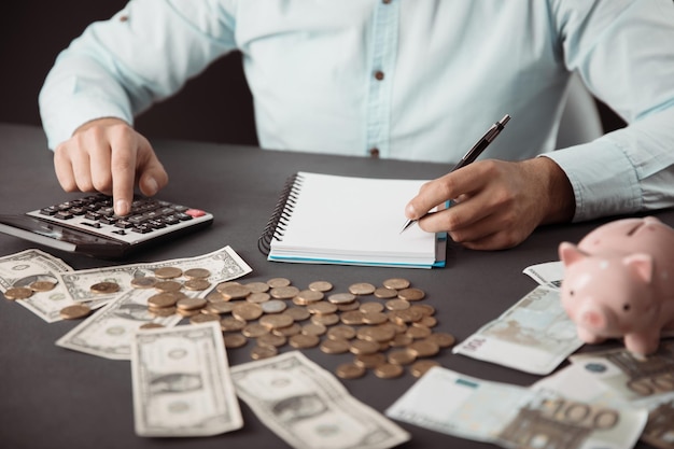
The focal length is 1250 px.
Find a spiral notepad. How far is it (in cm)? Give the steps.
Pixel: (349, 224)
Endpoints: (271, 215), (444, 233)
Span in pixels = √((444 - 271)² + (233 - 215)²) = 174 px
True span ≈ 15.9 cm
Distance from the camera = focal length × true span / span in pixels = 1250 × 15.9 / 174 = 114.2 cm
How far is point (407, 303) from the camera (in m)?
1.009
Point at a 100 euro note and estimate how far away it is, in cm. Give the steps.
Pixel: (527, 335)
Endpoints: (453, 352), (572, 322)
Span in pixels = √((572 - 453)² + (352 - 322)²) = 123 px
True span ≈ 9.3 cm
Distance from the camera = focal length × true span / span in pixels = 1250 × 9.3 / 123 = 94.5 cm
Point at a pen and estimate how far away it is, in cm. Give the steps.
Pixel: (473, 153)
Endpoints: (401, 233), (508, 115)
Span in pixels = √((508 - 401)² + (233 - 115)²) = 159 px
True span ≈ 14.6 cm
Distance from the camera = focal length × true span / span in pixels = 1250 × 14.6 / 159 = 114.8 cm
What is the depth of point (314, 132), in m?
1.561
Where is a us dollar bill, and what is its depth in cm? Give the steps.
Pixel: (127, 272)
Endpoints: (65, 285), (243, 262)
Span in pixels = √((243 - 65)² + (285 - 262)²) = 179 px
True span ≈ 15.3 cm
Distance from the camera = focal length × true span / span in pixels = 1250 × 15.3 / 179 = 106.8 cm
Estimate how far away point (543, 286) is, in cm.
103.4
